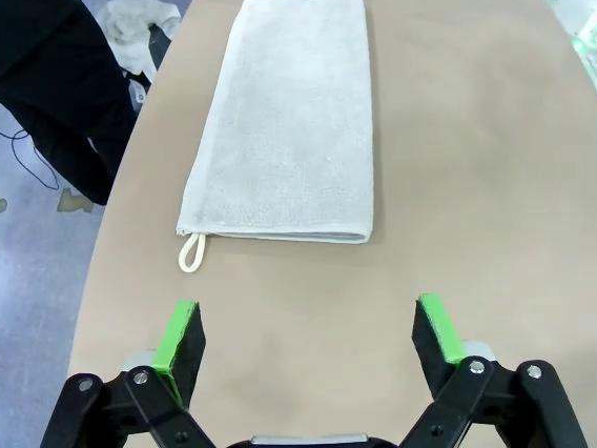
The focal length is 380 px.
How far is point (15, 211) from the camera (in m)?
1.39
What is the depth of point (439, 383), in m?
0.10
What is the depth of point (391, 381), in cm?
27.3
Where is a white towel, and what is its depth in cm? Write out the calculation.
Position in the image: (288, 122)
Edge pixels: (202, 135), (372, 126)
Apparent size = √((372 − 202)² + (135 − 126)²) = 170 px
Actual size ≈ 17.8 cm
Distance from the camera = focal length × actual size ÷ apparent size = 380 × 17.8 ÷ 170 = 39.8 cm
